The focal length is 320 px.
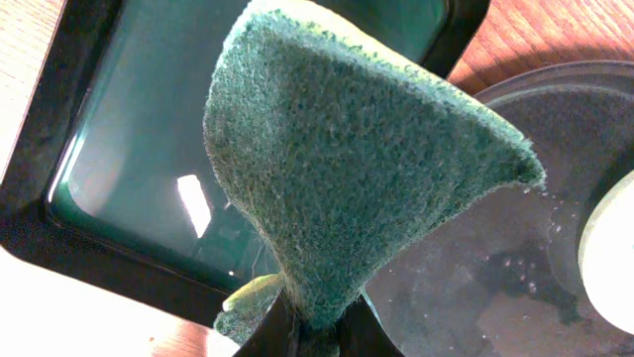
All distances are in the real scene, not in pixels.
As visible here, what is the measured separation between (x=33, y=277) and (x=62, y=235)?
5.1 centimetres

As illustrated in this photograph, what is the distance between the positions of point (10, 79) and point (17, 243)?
9.9 cm

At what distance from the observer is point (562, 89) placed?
0.760 ft

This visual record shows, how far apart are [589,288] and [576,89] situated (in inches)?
7.02

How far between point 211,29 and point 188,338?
234mm

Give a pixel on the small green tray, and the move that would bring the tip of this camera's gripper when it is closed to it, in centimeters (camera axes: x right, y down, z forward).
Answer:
(130, 149), offset (-12.3, -5.3, 11.4)

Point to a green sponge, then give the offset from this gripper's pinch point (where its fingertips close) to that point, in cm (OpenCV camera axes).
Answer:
[346, 158], offset (0.6, -3.8, -2.8)

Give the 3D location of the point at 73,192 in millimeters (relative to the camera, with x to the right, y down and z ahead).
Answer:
(-165, 9, 213)

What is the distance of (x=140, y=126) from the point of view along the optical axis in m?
0.206

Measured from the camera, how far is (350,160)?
0.067m

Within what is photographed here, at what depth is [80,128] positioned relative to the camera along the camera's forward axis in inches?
7.89

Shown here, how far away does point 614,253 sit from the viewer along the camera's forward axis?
271mm

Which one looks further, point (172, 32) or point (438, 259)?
point (438, 259)

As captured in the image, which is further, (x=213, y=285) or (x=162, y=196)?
(x=213, y=285)

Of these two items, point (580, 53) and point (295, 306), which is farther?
point (580, 53)

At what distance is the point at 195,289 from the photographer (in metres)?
0.236

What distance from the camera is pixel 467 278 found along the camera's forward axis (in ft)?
0.891

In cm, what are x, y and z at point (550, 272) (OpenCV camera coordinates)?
(20.2, 8.1, 27.9)

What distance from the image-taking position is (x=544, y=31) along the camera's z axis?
0.222 metres
